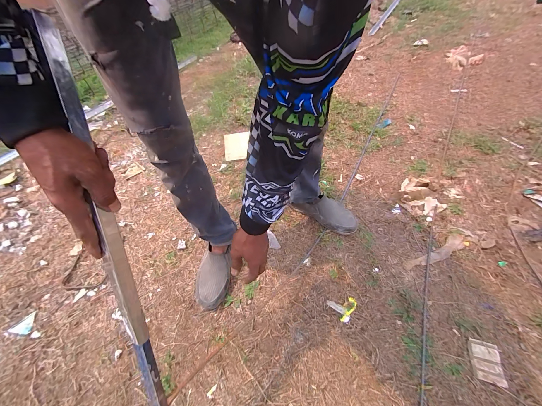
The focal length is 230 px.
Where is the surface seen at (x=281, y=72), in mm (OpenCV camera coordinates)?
(11, -142, 250)

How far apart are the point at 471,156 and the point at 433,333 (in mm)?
742

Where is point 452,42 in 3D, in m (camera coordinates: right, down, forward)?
(1.254, -1.107, 1.584)

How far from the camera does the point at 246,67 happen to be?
1649 millimetres

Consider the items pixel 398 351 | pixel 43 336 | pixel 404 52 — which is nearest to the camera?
pixel 398 351

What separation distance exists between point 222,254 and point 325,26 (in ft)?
2.024

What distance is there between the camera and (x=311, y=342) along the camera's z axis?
0.595 meters

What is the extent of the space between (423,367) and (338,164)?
0.714 metres

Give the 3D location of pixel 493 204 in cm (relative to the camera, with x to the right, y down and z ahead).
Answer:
(76.4, 0.7, 78.7)

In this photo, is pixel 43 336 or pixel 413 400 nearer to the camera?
pixel 413 400

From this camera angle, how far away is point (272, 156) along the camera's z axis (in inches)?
12.58

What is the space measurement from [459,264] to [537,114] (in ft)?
3.153

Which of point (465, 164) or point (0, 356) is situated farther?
point (465, 164)

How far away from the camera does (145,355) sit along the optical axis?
33.6 cm

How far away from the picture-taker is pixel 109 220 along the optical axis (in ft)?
0.964

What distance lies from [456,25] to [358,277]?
2.269 m

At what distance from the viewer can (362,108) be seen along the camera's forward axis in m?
1.232

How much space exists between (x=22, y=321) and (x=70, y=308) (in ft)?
0.415

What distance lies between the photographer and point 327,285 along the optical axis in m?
0.683

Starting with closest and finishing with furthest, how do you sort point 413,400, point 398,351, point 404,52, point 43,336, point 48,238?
point 413,400
point 398,351
point 43,336
point 48,238
point 404,52

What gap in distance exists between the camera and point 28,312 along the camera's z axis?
681 millimetres

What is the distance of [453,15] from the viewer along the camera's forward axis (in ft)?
6.315

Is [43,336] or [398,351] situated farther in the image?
[43,336]
